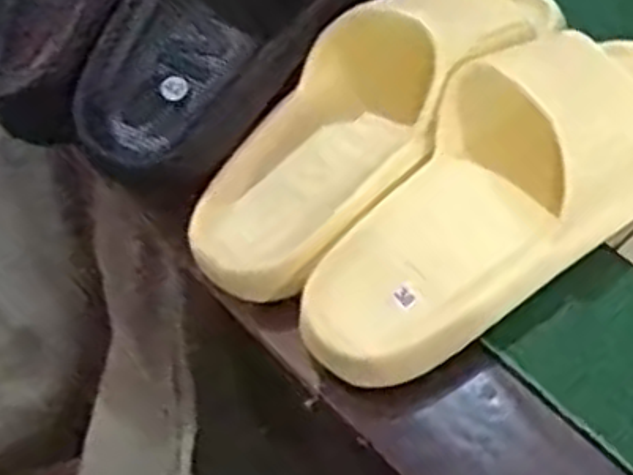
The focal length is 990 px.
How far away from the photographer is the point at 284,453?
2.732ft

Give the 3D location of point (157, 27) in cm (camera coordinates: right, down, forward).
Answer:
(-7.9, -11.0, 56.7)

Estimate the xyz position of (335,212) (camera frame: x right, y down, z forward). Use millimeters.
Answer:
(12, -12, 511)

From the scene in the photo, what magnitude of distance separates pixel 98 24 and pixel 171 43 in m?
0.05

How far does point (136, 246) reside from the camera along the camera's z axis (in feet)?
2.40

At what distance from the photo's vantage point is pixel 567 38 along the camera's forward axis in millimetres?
529

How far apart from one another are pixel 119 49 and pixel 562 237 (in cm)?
25.5

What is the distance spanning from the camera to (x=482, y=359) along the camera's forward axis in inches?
18.53

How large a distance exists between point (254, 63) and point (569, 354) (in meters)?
0.23

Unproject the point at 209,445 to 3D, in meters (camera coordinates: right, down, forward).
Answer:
(-0.078, 0.164, 0.813)

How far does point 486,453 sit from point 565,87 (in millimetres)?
190

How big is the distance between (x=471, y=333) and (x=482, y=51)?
0.15 meters

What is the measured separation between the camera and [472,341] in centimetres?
47.1

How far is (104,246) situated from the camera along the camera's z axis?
0.74 m

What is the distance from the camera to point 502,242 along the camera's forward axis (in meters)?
0.48

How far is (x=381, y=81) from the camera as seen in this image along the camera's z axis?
54.5cm

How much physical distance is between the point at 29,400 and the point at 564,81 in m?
0.53

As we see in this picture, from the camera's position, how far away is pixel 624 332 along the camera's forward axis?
462mm
